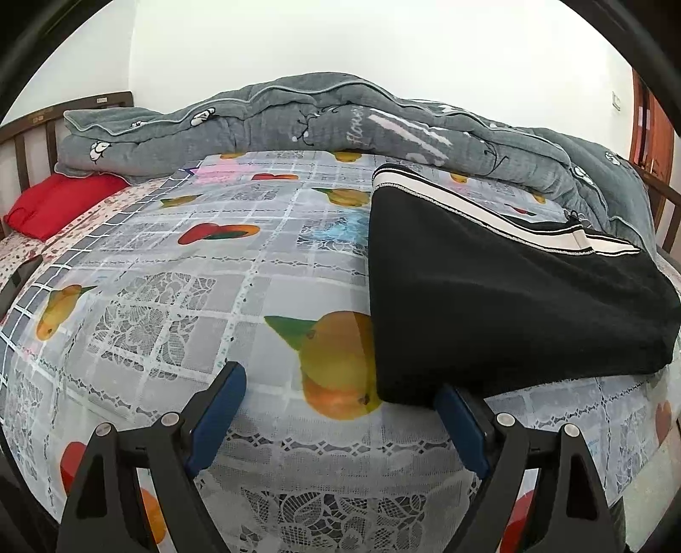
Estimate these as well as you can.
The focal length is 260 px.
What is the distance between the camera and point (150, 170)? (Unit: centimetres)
About 45.2 centimetres.
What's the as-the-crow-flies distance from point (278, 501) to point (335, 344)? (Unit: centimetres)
About 8.1 centimetres.
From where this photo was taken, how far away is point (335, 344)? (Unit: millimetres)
About 133 millimetres.
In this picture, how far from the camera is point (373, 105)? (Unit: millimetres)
About 447 millimetres.
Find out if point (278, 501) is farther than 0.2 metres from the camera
No.
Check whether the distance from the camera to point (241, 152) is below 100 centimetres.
Yes.
